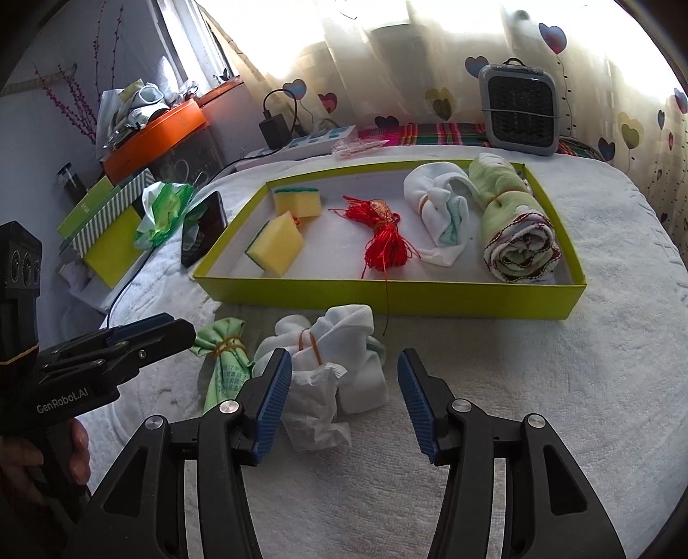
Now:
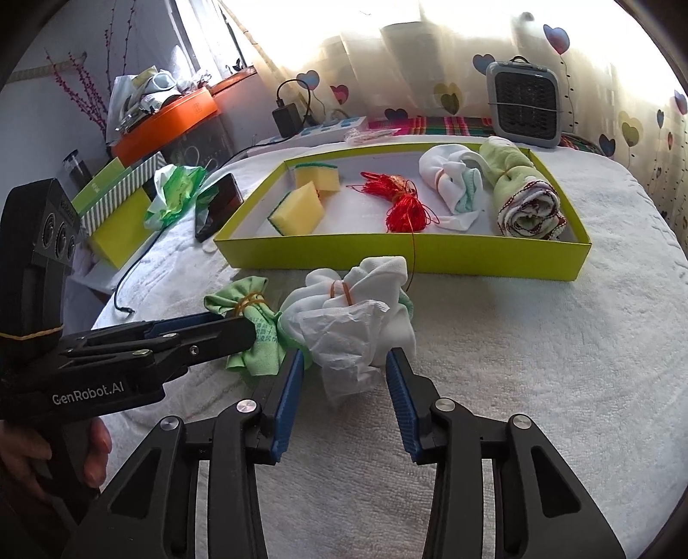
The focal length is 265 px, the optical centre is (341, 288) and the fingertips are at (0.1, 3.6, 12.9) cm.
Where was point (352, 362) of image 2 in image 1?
[309, 424]
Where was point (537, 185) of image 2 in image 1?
[529, 218]
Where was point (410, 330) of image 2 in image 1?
[382, 377]
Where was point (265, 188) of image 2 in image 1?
[246, 214]
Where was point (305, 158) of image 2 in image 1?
[287, 179]
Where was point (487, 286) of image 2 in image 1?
[470, 329]
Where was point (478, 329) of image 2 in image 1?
[454, 378]
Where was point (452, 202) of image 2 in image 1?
[436, 233]
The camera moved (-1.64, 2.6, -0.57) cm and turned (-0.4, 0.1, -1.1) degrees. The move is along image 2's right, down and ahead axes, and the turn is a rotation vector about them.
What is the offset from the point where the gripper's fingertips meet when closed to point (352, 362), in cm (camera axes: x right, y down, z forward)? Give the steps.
Match in image 1: (309, 424)
Lens distortion: too large to triangulate
Estimated depth ≈ 11.0 cm
Right of the camera = (x − centre x) × depth / focal length = (352 − 341) × 11.0 / 265 = 0.5 cm
Down from the camera = (y − centre y) × depth / focal length = (362 − 288) × 11.0 / 265 = 3.1 cm
Offset = (right, down, depth) − fingertips = (0.5, 3.1, 11.0) − (0.1, 3.6, 12.9) = (0.4, -0.5, -1.9) cm
Between the fingers? yes
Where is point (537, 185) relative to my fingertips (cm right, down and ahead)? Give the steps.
Match in image 1: (529, 218)
Lens distortion: too large to triangulate
Estimated depth ≈ 12.2 cm
Right of the camera ≈ 12.2 cm
Down from the camera ≈ -6.4 cm
Offset = (right, down, depth) − fingertips = (12.2, -6.4, 12.2) − (0.1, 3.6, 12.9) = (12.1, -10.0, -0.7) cm
Between the fingers? no
